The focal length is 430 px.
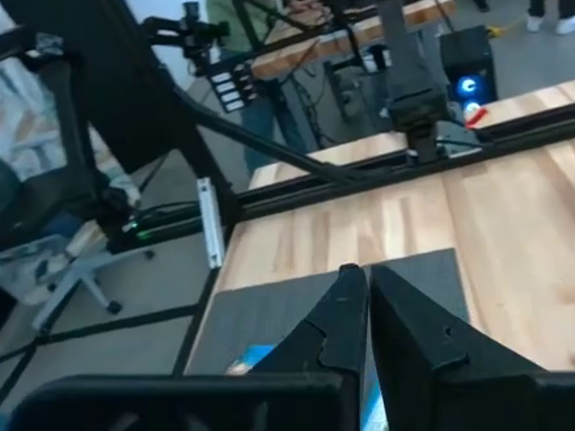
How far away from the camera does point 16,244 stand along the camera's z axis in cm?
201.4

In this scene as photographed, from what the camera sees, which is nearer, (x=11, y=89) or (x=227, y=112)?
(x=227, y=112)

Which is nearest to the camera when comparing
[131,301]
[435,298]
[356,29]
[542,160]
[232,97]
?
[435,298]

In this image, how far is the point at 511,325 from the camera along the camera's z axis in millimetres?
424

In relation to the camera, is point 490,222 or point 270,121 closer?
point 490,222

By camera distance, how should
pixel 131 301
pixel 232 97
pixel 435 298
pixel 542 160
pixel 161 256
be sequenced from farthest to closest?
pixel 161 256 → pixel 131 301 → pixel 232 97 → pixel 542 160 → pixel 435 298

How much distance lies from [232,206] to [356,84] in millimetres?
2421

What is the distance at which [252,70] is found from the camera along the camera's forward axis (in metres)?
1.70

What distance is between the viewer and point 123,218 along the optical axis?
0.86 m

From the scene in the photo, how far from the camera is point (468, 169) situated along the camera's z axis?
2.150 feet

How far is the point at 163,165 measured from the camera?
3607 mm

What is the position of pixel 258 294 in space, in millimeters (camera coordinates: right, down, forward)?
(-39, 113, 623)

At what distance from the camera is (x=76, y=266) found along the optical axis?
7.834ft

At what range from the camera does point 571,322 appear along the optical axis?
39.9 cm

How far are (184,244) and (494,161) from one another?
2122 mm

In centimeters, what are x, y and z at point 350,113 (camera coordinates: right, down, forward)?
(42.2, -67.7, 280.3)

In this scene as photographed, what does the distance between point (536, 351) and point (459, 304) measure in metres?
0.10

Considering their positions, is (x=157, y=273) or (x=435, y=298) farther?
(x=157, y=273)

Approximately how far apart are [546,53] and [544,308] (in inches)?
114.17

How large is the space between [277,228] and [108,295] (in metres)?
1.95

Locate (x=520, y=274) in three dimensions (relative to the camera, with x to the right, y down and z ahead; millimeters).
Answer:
(270, 68, 466)

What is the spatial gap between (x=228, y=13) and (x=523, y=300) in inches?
69.85

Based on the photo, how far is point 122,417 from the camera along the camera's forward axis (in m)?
0.04
